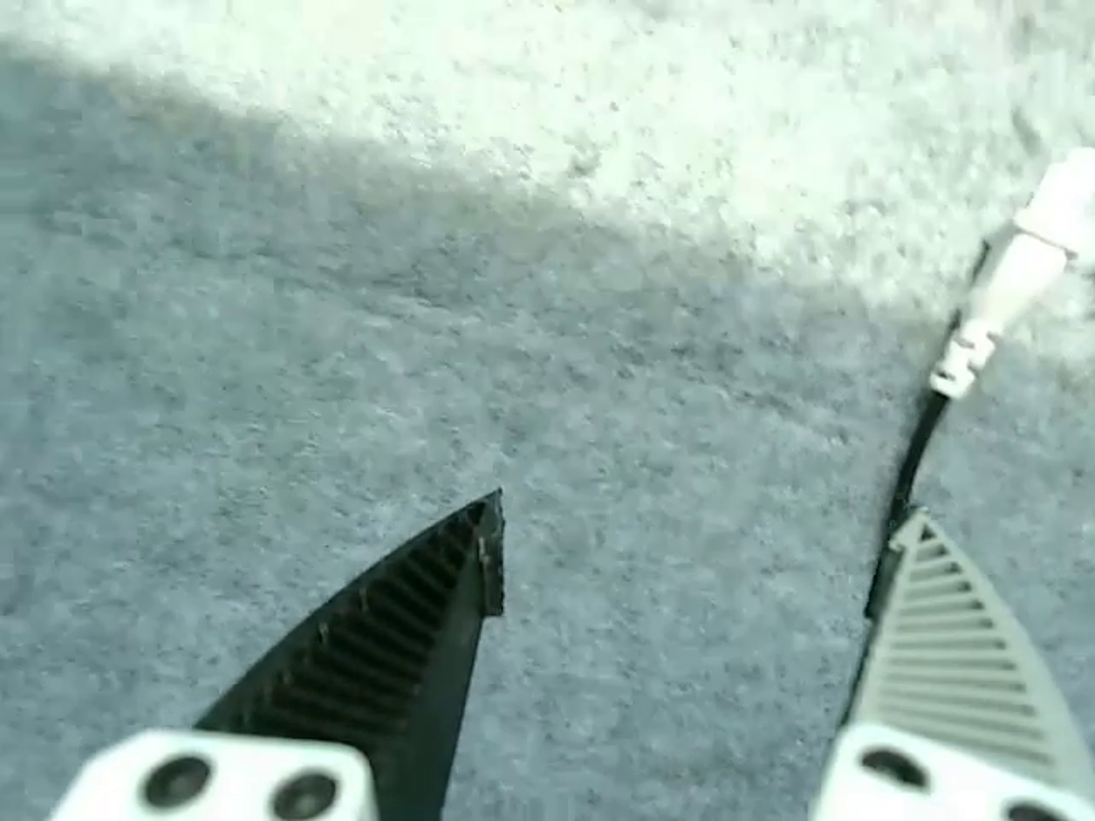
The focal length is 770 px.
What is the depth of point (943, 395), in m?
0.18
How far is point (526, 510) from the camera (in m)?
0.18
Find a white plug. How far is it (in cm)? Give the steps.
Position in the image: (1047, 235)
Edge pixels: (990, 251), (1042, 291)
Apparent size = √((1042 - 990)² + (291 - 251)²) = 66 px
True size ≈ 1.5 cm
Depth = focal length · true size / apparent size = 770 · 1.5 / 66 = 17.5 cm
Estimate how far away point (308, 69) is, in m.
0.18
